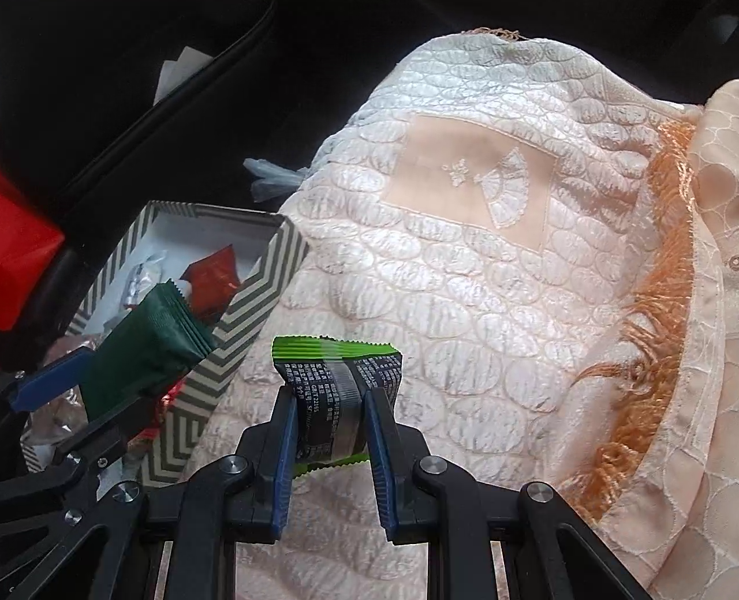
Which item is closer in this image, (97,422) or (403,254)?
(97,422)

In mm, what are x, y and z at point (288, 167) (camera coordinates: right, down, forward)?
(-122, -207, 515)

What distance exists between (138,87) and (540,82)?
44.4 cm

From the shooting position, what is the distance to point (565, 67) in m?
0.283

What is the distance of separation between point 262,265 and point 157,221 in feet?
0.706

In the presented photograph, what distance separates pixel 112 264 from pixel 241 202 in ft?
0.774

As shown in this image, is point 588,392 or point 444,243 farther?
point 444,243

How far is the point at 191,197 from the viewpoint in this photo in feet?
1.376

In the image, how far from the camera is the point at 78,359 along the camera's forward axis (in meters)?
0.142

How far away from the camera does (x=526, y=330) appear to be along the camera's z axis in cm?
20.6

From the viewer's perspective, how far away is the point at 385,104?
1.097ft

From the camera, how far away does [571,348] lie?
0.197 meters

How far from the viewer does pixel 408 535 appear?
64 millimetres

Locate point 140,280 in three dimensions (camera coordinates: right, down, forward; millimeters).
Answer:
(-207, -20, 276)

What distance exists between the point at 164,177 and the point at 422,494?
17.38 inches

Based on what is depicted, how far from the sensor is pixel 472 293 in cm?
22.3

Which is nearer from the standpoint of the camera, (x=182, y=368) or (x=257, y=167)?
(x=182, y=368)

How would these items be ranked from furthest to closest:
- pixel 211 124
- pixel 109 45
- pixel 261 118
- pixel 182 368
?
pixel 261 118, pixel 211 124, pixel 109 45, pixel 182 368

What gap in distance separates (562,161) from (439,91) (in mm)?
158

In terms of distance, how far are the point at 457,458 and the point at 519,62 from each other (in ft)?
1.335

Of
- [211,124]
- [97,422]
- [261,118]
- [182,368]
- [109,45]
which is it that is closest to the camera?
[97,422]

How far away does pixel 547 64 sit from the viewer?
297mm

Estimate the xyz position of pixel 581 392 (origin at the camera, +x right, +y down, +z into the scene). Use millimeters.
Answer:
(108, 44, 152)
